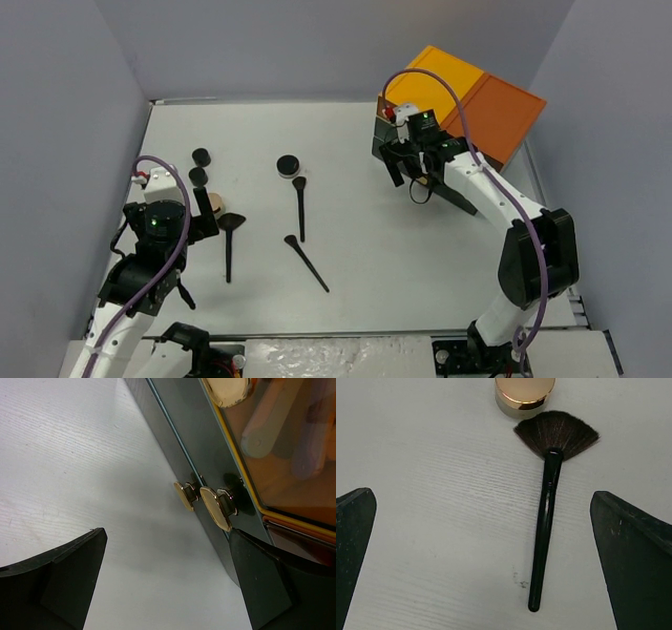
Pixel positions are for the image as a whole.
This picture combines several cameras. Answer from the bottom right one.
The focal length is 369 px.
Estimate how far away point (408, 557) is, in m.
0.338
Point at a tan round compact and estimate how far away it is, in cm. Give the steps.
Pixel: (524, 382)
Edge pixels: (495, 384), (553, 384)
Apparent size = 553 − 495 = 58 px
Physical size ≈ 5.2 cm
Distance = focal length × physical size ÷ apparent size = 369 × 5.2 ÷ 58 = 33.1 cm
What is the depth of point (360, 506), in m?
0.137
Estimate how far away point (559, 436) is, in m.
0.354
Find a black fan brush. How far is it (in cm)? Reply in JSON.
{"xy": [549, 488], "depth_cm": 34.3}
